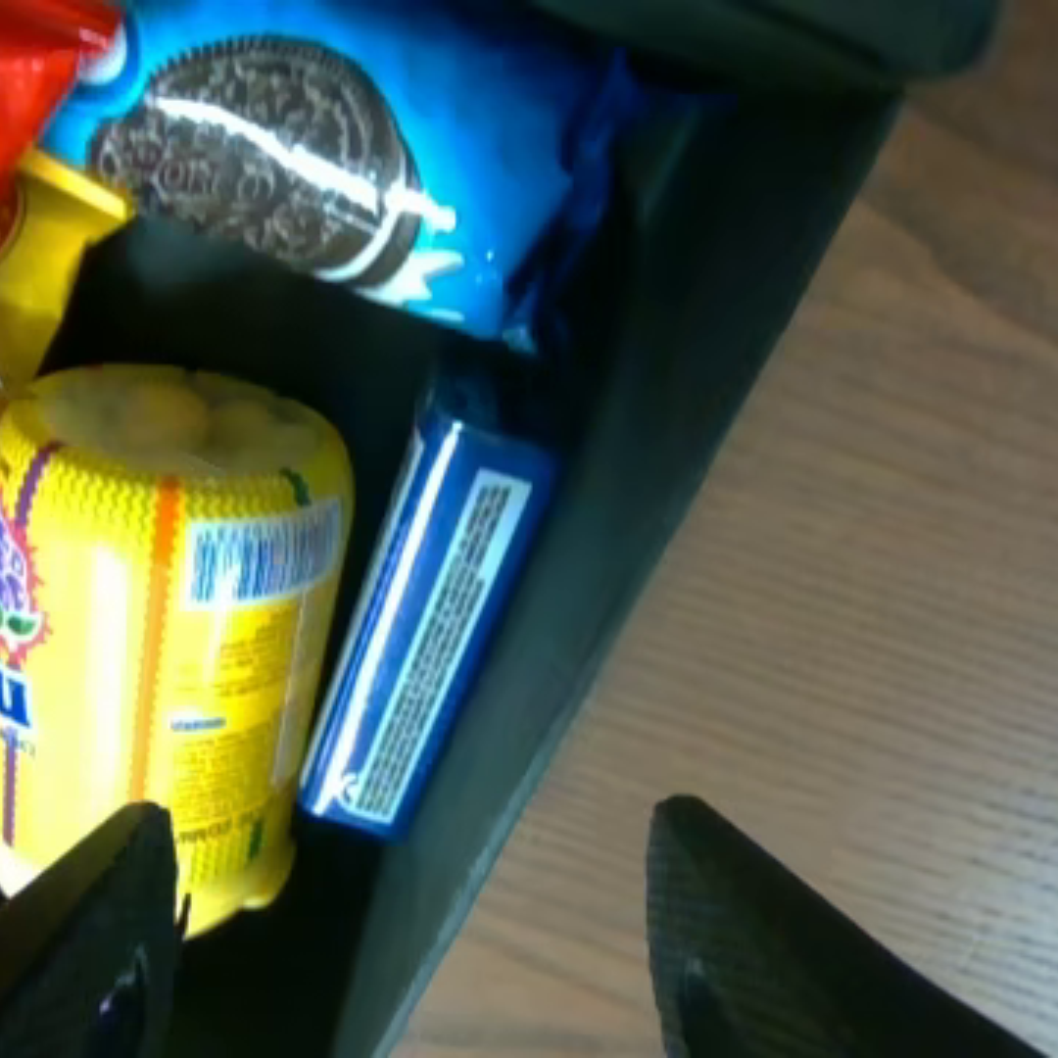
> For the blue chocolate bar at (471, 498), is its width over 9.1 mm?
yep
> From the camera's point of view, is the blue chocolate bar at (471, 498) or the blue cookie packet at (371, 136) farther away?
blue chocolate bar
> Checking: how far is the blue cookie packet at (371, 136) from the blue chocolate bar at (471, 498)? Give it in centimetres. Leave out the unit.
5.1
